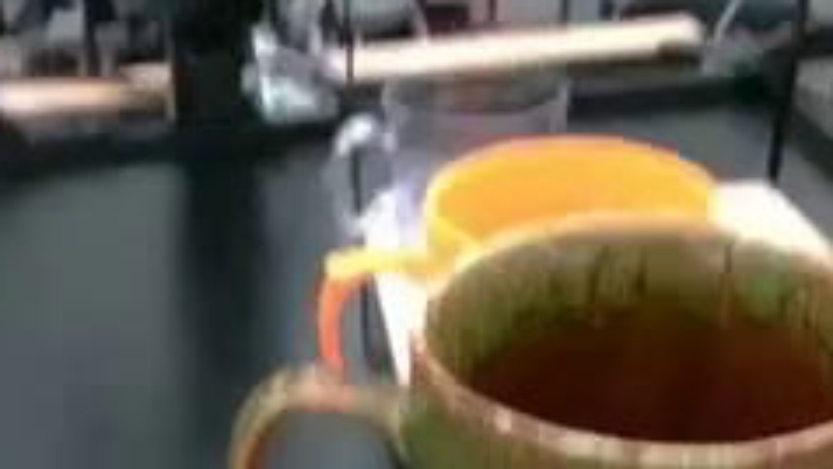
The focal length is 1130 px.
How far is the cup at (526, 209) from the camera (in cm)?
36.2
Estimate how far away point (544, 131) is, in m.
0.443
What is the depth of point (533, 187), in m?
0.360
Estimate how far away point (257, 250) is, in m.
0.623
